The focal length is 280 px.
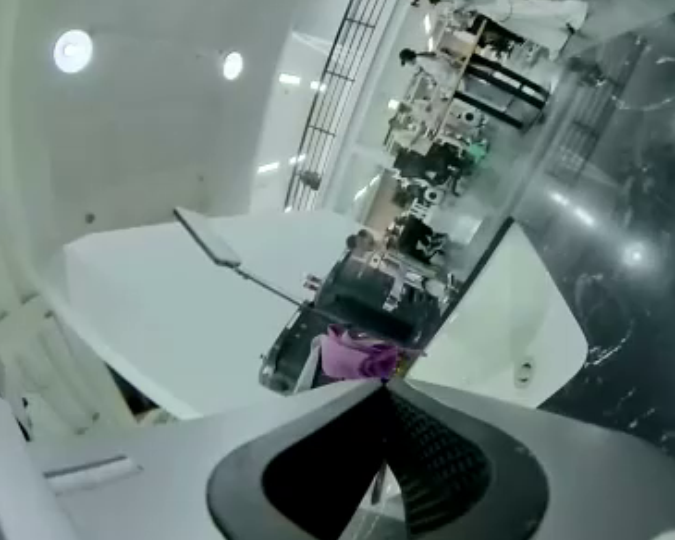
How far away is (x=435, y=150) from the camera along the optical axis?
375.1 centimetres

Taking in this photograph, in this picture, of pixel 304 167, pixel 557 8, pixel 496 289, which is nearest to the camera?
pixel 496 289

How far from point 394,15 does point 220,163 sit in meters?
4.78

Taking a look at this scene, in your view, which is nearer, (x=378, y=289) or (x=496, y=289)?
(x=496, y=289)

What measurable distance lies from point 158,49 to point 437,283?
220.37 inches

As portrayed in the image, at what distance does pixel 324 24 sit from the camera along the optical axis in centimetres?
456.3

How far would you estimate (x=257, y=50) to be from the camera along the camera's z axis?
4.77 m

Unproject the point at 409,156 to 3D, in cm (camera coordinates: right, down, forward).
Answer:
(105.7, -171.9, 390.7)

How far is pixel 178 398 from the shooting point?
3.266ft

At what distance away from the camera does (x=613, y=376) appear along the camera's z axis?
0.11 meters

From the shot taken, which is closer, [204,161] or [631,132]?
[631,132]

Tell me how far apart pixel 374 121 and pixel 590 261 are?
5.95m

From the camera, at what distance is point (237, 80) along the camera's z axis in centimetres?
493.7

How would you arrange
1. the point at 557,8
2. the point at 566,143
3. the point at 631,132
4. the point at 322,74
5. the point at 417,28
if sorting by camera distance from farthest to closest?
the point at 322,74
the point at 417,28
the point at 557,8
the point at 566,143
the point at 631,132

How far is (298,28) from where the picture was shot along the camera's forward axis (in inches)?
187.40

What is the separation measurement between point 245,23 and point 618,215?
6.45 m

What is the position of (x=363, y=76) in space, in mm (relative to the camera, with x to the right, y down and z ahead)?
(406, -3844, 4841)

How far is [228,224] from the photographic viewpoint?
11.427ft

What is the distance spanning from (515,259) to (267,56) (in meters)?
6.66

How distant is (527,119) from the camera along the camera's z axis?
189.2 centimetres

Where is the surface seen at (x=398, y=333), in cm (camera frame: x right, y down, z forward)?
(45.9, 49.6, 210.1)

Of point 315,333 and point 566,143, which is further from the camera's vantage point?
point 315,333

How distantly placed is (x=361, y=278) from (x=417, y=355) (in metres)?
1.69
